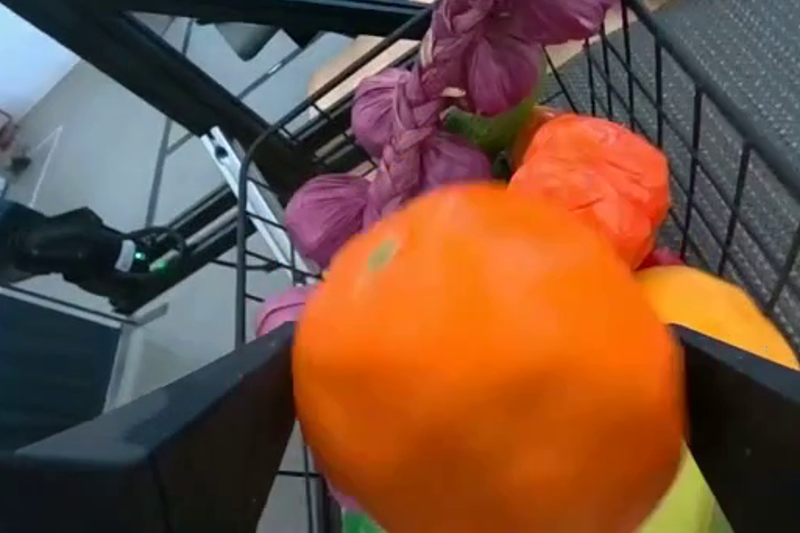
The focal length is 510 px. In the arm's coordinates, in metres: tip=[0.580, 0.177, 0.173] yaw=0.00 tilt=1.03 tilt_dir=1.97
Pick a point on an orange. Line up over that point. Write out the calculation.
Orange: at (488, 360)
Going straight down, the gripper lands at: (487, 342)
Error right in the picture ~ 0.014 m
Error up in the picture ~ -0.015 m
Picture right, in the arm's axes = (cos(yaw), sin(yaw)) = (cos(0.00), sin(0.00)) = (1.000, 0.000)
Picture up, in the arm's axes = (-sin(yaw), cos(yaw)) = (0.000, 1.000)
Move = error right * picture right + error up * picture up = 0.014 * (1.000, 0.000) + (-0.015) * (0.000, 1.000) = (0.014, -0.015) m
New position = tip + move = (0.580, 0.177) + (0.014, -0.015) = (0.594, 0.162) m
Distance to move = sqrt(0.014**2 + (-0.015)**2) = 0.021 m
Lined up already (within 0.02 m)? 0.021 >= 0.02, so no
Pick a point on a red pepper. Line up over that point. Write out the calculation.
Red pepper: at (599, 183)
Going straight down, the gripper lands at: (487, 342)
Error right in the picture ~ 0.022 m
Error up in the picture ~ 0.066 m
Picture right, in the arm's axes = (cos(yaw), sin(yaw)) = (cos(0.00), sin(0.00)) = (1.000, 0.000)
Picture up, in the arm's axes = (-sin(yaw), cos(yaw)) = (0.000, 1.000)
Move = error right * picture right + error up * picture up = 0.022 * (1.000, 0.000) + 0.066 * (0.000, 1.000) = (0.022, 0.066) m
New position = tip + move = (0.580, 0.177) + (0.022, 0.066) = (0.602, 0.243) m
Distance to move = sqrt(0.022**2 + 0.066**2) = 0.070 m
Lined up already (within 0.02 m)? 0.070 >= 0.02, so no
